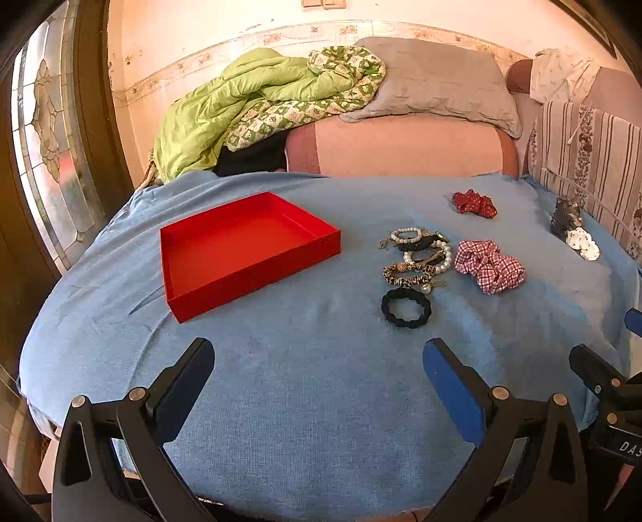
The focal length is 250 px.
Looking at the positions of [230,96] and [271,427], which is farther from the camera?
[230,96]

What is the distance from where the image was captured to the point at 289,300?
27.4 centimetres

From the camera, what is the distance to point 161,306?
0.270 m

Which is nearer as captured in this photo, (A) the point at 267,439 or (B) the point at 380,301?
(A) the point at 267,439

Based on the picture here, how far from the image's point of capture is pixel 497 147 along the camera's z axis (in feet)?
1.950

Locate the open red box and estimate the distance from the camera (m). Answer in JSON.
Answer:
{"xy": [241, 249], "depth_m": 0.367}

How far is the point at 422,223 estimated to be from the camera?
0.395m

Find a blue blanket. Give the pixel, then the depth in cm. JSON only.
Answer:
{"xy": [321, 402], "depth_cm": 17.4}

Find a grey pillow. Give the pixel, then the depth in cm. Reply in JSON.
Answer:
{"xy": [433, 80], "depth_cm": 55.2}

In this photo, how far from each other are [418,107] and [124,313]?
0.856m

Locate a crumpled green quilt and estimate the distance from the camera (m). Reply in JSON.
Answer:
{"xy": [225, 105], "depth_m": 0.621}

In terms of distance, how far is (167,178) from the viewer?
0.678 m

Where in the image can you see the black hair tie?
[406, 308]

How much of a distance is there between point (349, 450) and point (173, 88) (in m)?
1.303

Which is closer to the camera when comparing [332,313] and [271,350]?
[271,350]

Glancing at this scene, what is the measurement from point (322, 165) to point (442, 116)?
1.425 ft

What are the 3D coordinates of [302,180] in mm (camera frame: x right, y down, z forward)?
(-47, -249, 662)

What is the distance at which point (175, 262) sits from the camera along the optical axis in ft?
1.145

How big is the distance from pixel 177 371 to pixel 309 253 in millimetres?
251

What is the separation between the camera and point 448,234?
360mm

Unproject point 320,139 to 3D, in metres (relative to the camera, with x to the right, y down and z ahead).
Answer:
(0.004, -0.377, 0.652)

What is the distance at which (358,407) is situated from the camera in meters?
0.166
